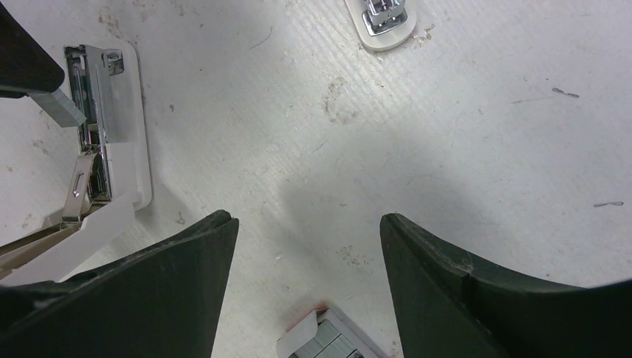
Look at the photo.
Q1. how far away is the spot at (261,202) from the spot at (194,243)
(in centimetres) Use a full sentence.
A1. Between the spot at (194,243) and the spot at (261,202), the distance is 10 centimetres.

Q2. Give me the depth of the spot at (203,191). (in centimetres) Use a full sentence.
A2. Relative to the camera, the spot at (203,191) sits at a depth of 20 centimetres.

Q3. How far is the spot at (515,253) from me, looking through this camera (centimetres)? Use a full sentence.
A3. In camera coordinates, the spot at (515,253) has a depth of 17 centimetres.

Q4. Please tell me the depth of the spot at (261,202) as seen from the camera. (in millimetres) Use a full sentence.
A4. From the lens, the spot at (261,202) is about 197 millimetres away.

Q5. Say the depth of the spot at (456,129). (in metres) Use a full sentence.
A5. From the lens, the spot at (456,129) is about 0.17 metres away.

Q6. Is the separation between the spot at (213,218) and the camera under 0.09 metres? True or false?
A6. false

